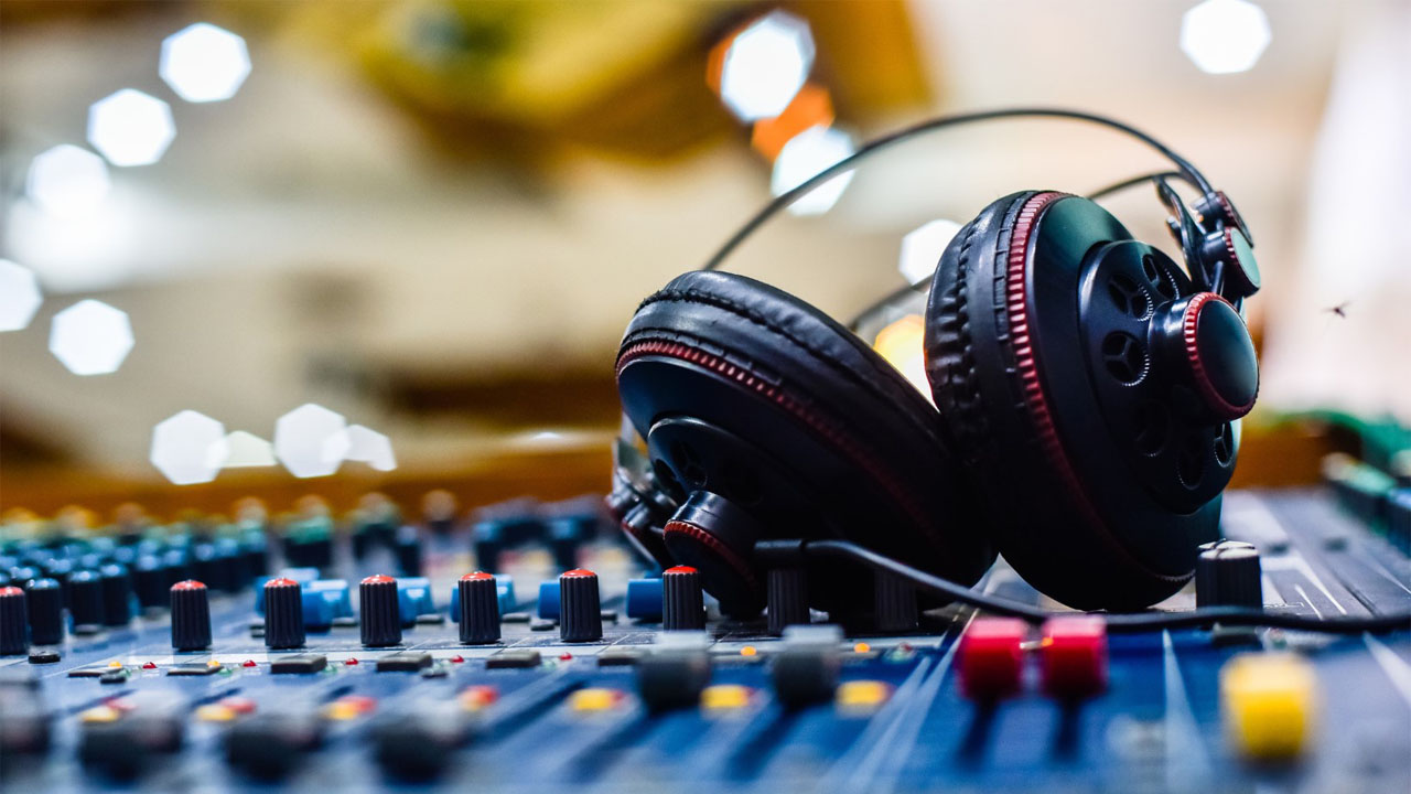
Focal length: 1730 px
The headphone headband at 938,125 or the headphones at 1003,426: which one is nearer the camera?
the headphones
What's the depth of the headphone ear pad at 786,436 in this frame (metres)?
roughly 0.404 m
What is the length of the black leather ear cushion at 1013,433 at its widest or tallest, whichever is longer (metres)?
roughly 0.091 m
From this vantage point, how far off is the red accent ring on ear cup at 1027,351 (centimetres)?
roughly 39.3 cm
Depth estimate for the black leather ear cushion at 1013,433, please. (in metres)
roughly 0.395 m
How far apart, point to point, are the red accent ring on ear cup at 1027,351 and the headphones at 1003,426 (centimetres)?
roughly 1.8 cm
